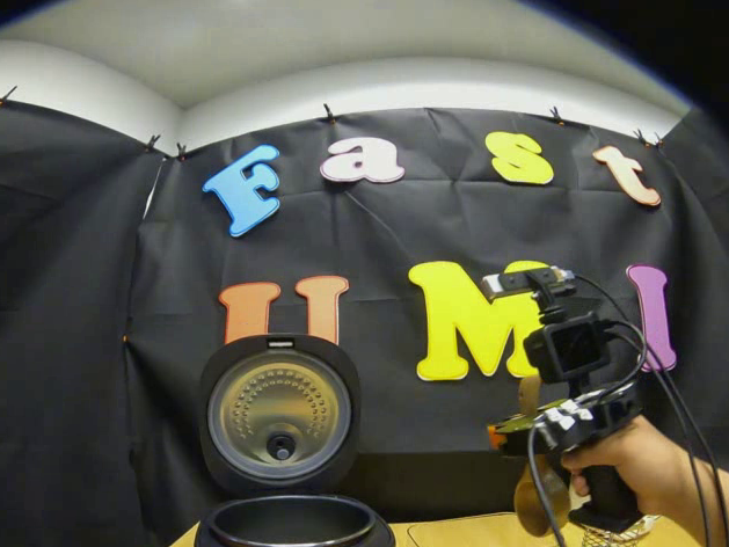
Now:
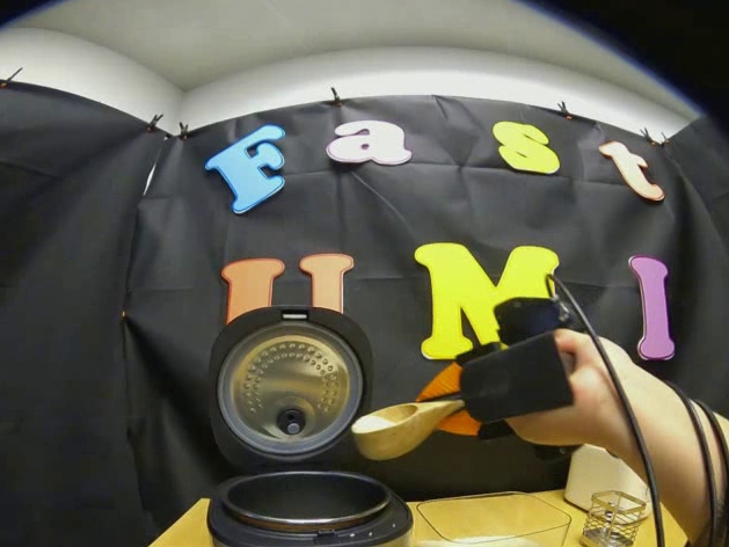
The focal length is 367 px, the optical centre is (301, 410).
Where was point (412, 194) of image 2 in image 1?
[405, 212]
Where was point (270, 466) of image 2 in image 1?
[261, 490]
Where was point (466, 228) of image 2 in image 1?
[460, 245]
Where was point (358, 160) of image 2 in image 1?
[352, 179]
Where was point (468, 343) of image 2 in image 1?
[464, 363]
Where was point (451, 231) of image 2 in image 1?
[445, 248]
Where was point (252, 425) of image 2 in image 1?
[242, 451]
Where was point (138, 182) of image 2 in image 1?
[137, 205]
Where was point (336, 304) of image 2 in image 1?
[331, 327]
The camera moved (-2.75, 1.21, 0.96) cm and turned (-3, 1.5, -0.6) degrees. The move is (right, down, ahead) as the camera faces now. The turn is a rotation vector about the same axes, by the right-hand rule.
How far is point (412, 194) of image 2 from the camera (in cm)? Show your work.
In image 1: (405, 212)
Lens distortion: too large to triangulate
Depth by eye ≈ 68.3 cm
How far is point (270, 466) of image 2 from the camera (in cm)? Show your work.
In image 1: (261, 490)
Lens distortion: too large to triangulate
Depth by eye ≈ 48.5 cm
